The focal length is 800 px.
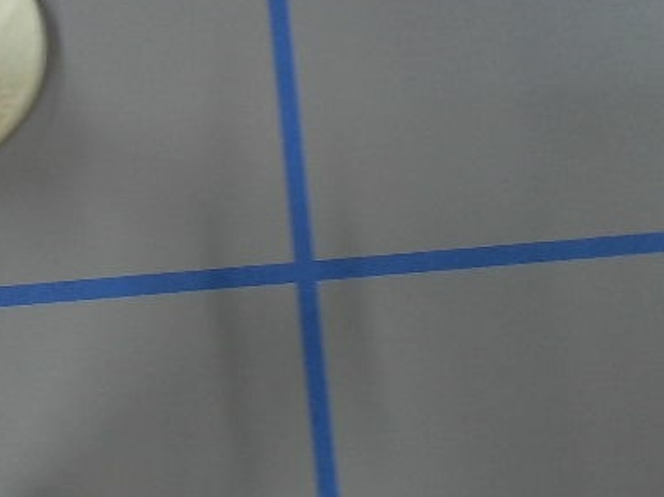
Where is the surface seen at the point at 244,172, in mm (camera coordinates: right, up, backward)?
(-43, 38, -392)

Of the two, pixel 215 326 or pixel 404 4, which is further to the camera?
pixel 404 4

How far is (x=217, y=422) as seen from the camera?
1.234ft

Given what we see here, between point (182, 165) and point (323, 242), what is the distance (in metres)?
0.079

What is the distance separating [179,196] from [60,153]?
62 millimetres

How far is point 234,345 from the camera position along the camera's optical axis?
38.1 centimetres

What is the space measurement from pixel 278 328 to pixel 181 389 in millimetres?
55

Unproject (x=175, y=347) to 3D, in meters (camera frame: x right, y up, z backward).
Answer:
(-0.075, -0.047, -0.379)

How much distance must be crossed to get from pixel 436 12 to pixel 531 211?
0.111 metres

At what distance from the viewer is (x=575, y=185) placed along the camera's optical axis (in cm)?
40.2

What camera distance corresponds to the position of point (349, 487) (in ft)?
1.234

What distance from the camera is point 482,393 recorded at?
38.6cm

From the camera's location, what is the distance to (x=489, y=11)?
41.1cm

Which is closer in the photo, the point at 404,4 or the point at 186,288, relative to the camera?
the point at 186,288

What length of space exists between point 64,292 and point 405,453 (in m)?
0.181

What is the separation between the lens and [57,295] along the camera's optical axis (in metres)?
0.379

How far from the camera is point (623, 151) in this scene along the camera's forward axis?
40.6 centimetres

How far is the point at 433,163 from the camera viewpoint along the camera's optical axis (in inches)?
15.71

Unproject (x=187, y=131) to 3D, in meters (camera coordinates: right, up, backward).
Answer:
(-0.071, 0.058, -0.393)

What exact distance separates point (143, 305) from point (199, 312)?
0.090 ft
